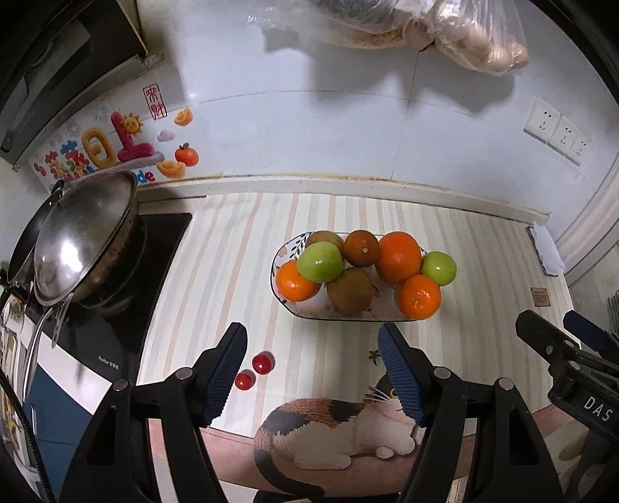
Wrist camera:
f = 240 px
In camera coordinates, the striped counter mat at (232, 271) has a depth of 16.0 inches.
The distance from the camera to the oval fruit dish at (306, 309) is 13.6 inches.
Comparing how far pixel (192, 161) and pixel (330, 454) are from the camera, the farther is pixel (192, 161).
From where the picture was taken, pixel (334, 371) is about 12.4 inches away.
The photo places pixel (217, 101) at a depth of 13.0 inches.
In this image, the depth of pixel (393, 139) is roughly 15.0 inches.
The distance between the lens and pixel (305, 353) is 13.0 inches.
